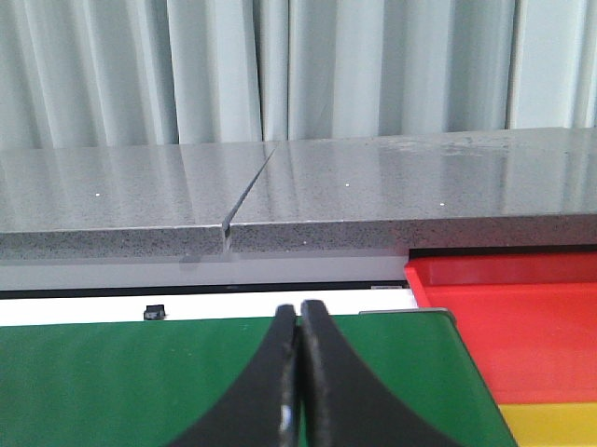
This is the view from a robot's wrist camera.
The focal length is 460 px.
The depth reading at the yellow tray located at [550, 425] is 33.2cm.
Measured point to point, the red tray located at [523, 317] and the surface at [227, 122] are 83.4cm apart.
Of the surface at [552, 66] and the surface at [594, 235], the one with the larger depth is the surface at [552, 66].
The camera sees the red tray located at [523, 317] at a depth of 49.1cm.
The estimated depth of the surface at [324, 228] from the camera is 54.2cm.
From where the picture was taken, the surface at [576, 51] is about 101.7cm away.
